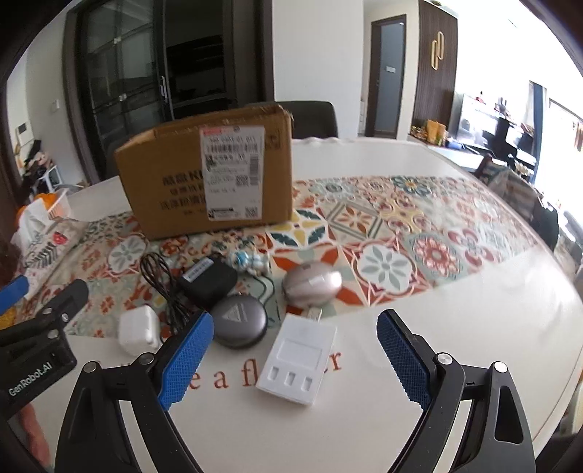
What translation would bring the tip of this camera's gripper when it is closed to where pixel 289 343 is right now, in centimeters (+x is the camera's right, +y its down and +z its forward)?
(-0.6, 4.2, 5.0)

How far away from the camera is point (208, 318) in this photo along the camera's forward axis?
10.8 cm

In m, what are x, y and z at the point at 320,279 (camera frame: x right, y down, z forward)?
(0.025, 0.027, 0.214)

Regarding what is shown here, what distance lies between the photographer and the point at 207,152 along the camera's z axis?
228mm

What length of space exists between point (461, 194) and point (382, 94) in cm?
356.9

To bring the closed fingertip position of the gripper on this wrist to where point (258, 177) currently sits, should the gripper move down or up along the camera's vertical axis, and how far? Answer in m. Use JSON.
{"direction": "up", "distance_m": 0.126}

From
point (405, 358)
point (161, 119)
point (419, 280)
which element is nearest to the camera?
point (405, 358)

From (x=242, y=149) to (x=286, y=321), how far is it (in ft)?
0.627

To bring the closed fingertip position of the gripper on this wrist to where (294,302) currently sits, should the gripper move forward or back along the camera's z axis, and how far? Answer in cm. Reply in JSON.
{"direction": "forward", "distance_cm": 8.2}

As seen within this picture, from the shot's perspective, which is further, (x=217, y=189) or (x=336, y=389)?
(x=217, y=189)

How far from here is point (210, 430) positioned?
0.133m

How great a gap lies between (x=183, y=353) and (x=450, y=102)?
11.150 ft

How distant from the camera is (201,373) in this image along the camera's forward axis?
17.0cm

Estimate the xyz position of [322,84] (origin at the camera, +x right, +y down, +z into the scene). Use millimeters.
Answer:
(180, -1084, 1168)

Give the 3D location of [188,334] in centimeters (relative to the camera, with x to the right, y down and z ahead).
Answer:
(-4.7, 3.7, 8.7)

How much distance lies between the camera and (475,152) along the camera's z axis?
2062mm

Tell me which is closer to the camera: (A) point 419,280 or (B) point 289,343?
(B) point 289,343

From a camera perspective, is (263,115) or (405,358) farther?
(263,115)

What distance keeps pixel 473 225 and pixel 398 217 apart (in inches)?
6.85

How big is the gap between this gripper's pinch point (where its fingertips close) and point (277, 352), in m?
0.068

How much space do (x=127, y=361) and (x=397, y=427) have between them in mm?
268

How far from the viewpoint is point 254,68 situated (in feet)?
3.820

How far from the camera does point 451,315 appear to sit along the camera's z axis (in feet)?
0.673

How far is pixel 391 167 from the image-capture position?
49.2cm

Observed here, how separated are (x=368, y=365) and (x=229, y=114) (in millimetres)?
401

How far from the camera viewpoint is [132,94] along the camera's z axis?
963mm

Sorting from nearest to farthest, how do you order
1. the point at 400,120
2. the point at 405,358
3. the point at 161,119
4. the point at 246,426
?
the point at 405,358 → the point at 246,426 → the point at 161,119 → the point at 400,120
